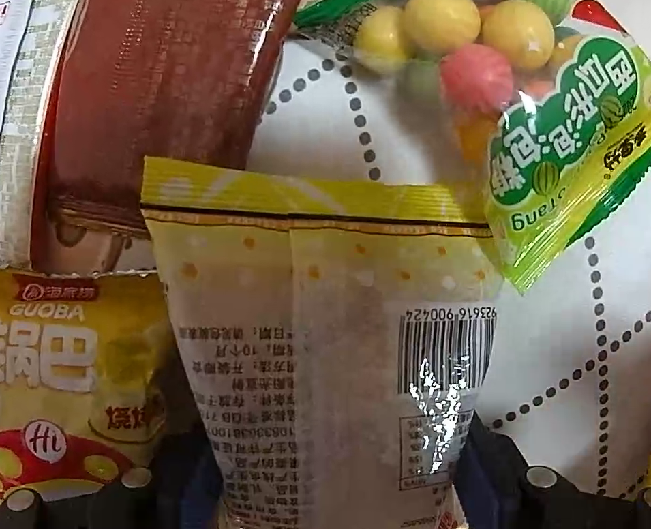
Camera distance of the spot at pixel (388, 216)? Roughly 8.1 centimetres.
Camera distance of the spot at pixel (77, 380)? Roughly 7.9 centimetres.
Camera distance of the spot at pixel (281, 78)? Roughly 10.3 centimetres.
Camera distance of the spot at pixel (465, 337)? Roughly 7.9 centimetres.
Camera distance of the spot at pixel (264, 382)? Roughly 7.6 centimetres.
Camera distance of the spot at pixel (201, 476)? Roughly 7.3 centimetres.
